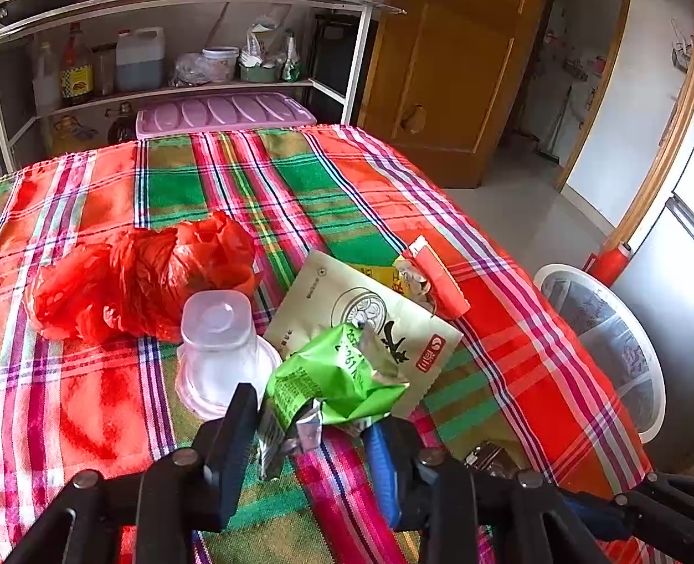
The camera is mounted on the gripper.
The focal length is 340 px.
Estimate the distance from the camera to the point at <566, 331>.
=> Around 8 inches.
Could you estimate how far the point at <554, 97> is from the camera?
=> It's about 101 inches away.
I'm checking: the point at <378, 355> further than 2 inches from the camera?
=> Yes
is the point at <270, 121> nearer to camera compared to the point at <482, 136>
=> Yes
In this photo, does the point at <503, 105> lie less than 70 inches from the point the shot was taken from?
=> Yes
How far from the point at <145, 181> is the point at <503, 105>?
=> It comes to 62 inches.
